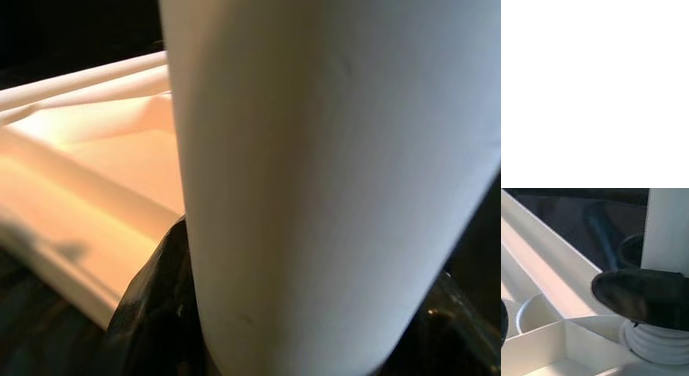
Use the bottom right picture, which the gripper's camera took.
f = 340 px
depth of the spot at column 671, row 349 - 18 centimeters
depth of the threaded collar at column 662, row 351 - 18 centimeters
depth of the spot at column 563, row 270 - 30 centimeters
depth of the spot at column 611, row 338 - 21 centimeters
